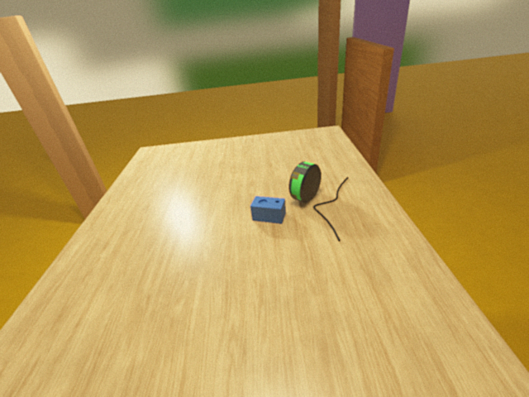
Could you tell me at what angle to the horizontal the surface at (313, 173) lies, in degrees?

Around 89°

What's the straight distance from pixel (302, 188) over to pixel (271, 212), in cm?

Around 8cm

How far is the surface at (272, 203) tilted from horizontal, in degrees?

Around 1°

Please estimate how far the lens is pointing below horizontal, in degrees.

Around 34°

